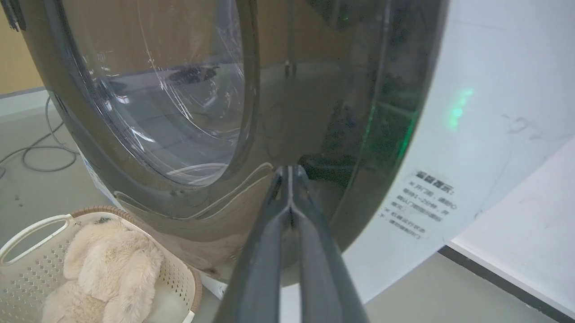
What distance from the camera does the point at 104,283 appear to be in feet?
1.03

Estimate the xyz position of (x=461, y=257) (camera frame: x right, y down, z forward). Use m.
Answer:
(0.561, 0.311, 0.684)

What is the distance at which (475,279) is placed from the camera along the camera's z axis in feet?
2.30

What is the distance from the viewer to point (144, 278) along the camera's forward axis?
0.32m

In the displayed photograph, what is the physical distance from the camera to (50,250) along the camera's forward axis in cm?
35.5

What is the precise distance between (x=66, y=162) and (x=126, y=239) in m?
0.48

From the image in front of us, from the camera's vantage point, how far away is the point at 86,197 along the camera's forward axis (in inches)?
22.33

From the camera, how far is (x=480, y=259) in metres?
0.65

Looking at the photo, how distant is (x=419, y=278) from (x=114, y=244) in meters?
0.79

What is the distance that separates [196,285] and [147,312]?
8.0 centimetres

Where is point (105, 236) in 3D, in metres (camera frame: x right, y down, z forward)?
(-0.315, 0.132, 0.372)

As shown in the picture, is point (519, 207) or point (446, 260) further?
point (446, 260)

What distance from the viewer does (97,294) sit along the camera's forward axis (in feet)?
1.02

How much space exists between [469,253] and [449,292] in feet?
0.45

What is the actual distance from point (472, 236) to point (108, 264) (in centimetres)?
88.9

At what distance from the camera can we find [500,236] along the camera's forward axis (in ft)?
1.96

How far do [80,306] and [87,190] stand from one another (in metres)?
0.39

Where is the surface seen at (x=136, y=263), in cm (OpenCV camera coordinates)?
(-22.5, 15.5, 32.2)

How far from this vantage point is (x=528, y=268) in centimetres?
60.1
